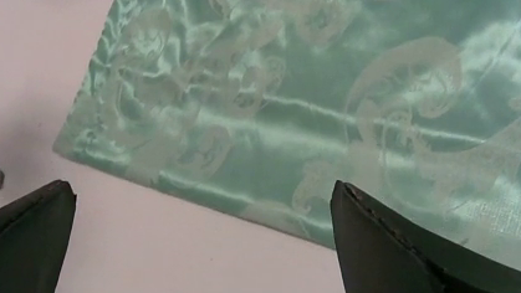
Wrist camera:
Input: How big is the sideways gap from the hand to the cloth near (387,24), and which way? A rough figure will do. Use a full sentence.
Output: The TCP must translate sideways to align with the cloth near (387,24), by 6 inches right.
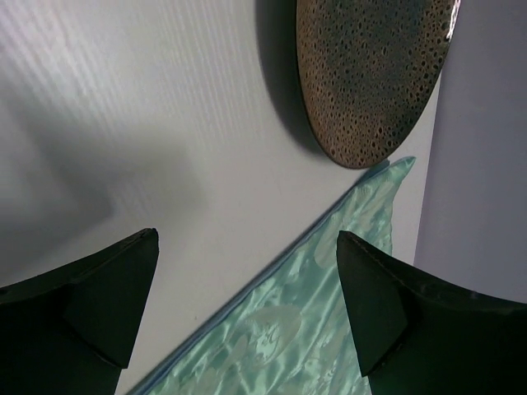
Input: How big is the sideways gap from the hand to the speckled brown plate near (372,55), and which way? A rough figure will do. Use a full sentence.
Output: The TCP must translate sideways to align with the speckled brown plate near (372,55), by 4 inches right.
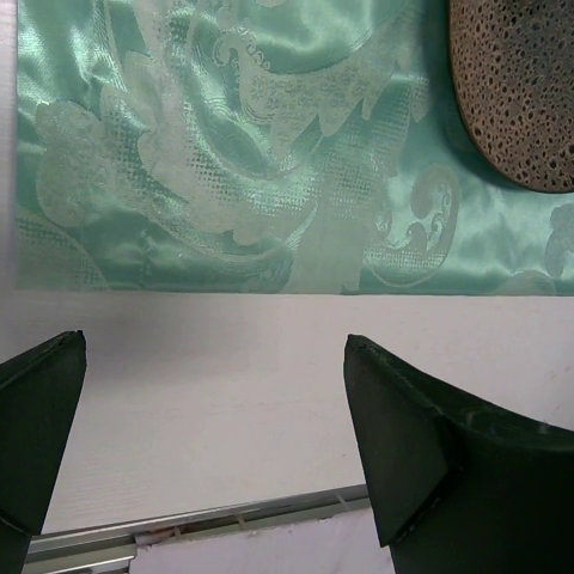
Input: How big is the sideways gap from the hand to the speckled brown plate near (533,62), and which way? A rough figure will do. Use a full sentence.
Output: The TCP must translate sideways to align with the speckled brown plate near (533,62), by 7 inches right.
